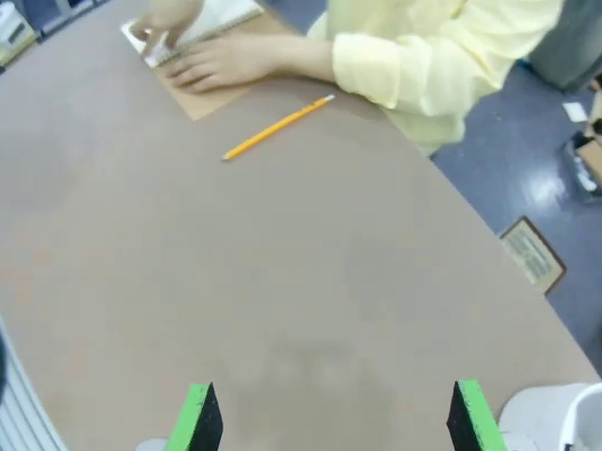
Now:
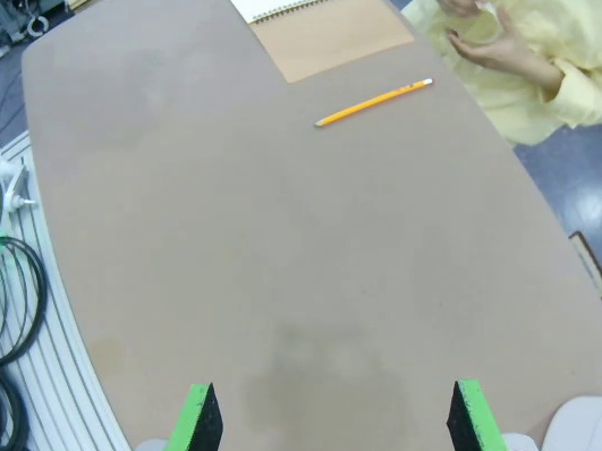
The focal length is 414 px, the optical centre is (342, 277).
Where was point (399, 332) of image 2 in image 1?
[328, 352]
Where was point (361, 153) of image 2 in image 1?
[270, 181]
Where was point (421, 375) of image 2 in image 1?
[356, 390]
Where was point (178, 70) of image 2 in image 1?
[92, 125]
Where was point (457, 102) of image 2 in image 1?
[362, 114]
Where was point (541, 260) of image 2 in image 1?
[465, 257]
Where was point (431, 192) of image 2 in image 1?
[343, 208]
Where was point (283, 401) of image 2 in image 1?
[226, 433]
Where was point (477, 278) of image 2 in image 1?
[400, 286]
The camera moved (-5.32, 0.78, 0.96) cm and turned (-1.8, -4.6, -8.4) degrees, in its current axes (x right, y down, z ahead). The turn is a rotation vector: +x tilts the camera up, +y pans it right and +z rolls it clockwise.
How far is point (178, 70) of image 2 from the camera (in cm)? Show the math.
In image 1: (92, 125)
Lens distortion: too large to triangulate
Depth ≈ 49.8 cm
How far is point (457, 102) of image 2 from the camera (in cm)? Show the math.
In image 1: (362, 114)
Lens distortion: too large to triangulate
Depth ≈ 51.8 cm
